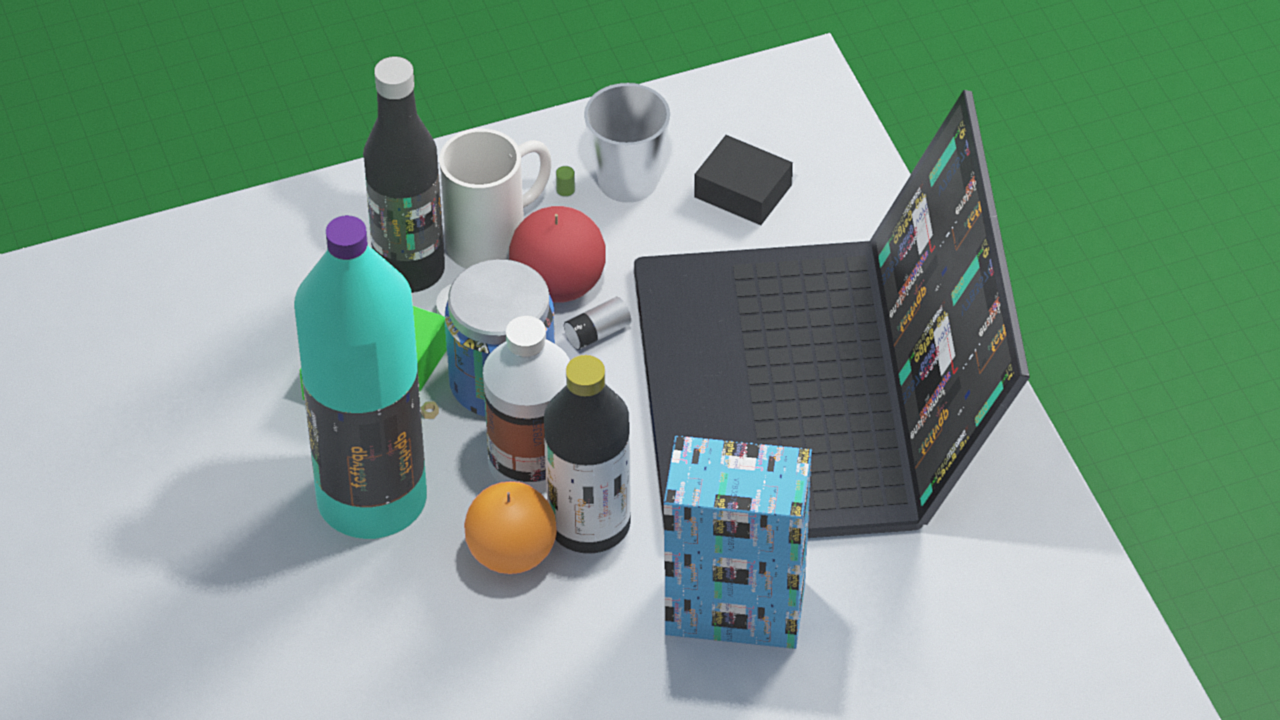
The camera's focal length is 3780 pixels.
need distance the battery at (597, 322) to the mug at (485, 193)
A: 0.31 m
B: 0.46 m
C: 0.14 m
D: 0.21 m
C: 0.14 m
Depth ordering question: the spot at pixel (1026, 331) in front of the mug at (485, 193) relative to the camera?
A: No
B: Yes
A: No
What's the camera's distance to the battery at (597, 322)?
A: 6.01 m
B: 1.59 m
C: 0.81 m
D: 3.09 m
D: 3.09 m
